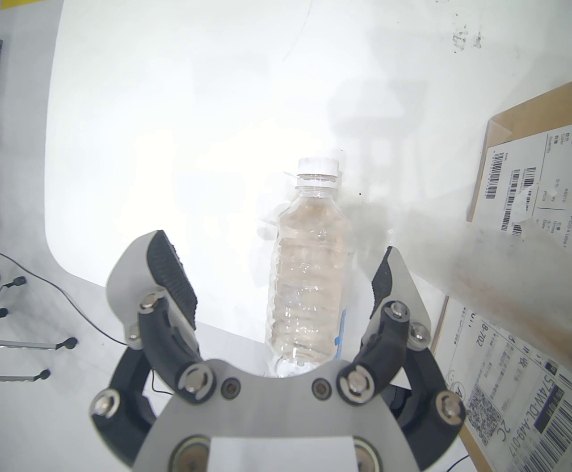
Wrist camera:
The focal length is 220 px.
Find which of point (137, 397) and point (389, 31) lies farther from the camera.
Point (389, 31)
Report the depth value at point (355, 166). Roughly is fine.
18 cm
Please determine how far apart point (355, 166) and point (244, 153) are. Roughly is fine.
10 cm
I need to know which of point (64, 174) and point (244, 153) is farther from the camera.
Point (64, 174)
